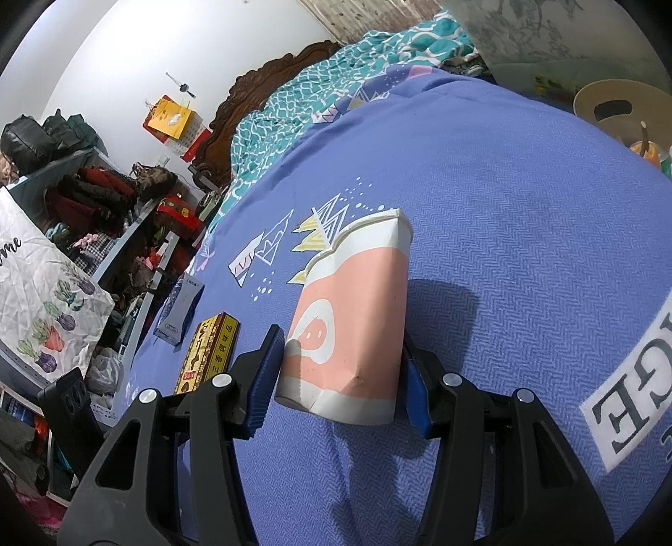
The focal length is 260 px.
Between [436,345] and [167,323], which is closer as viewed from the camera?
[436,345]

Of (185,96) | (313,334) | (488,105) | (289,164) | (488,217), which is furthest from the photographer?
(185,96)

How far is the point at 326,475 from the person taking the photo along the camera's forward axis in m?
0.106

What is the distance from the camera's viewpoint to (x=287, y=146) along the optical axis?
2.937 feet

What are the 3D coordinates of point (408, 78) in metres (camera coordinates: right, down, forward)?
(0.139, -0.369, 0.383)

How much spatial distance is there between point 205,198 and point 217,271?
1.915m

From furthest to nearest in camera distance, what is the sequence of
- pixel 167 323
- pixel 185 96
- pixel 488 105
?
pixel 185 96
pixel 167 323
pixel 488 105

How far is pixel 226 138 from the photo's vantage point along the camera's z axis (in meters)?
1.974

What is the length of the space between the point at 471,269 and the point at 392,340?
67 mm

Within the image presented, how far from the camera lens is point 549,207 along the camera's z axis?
10.5 cm

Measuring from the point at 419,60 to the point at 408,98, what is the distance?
211mm

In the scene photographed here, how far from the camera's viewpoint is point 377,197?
22.8cm

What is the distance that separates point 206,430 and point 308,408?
0.139ft

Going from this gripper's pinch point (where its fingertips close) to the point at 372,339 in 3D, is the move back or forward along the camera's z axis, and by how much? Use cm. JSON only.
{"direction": "back", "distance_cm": 4.0}

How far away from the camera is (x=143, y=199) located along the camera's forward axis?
1741 mm

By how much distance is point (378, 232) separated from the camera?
108 mm

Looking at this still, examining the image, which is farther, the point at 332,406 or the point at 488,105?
the point at 488,105

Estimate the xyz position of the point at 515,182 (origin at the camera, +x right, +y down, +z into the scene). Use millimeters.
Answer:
(115, -57, 130)

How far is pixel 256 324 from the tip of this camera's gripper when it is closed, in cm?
13.4

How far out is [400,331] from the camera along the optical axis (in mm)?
96

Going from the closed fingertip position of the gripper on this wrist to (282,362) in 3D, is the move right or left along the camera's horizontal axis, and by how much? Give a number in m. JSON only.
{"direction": "left", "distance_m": 0.026}

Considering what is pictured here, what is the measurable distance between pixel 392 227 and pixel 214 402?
0.304ft

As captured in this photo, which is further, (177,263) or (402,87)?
(177,263)

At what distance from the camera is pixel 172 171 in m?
2.005

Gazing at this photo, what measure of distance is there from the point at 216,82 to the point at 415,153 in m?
2.431

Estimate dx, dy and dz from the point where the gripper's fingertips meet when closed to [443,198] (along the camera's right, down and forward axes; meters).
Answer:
(0.075, -0.088, 0.039)

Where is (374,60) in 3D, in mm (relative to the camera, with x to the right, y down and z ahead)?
(202, -1076, 992)
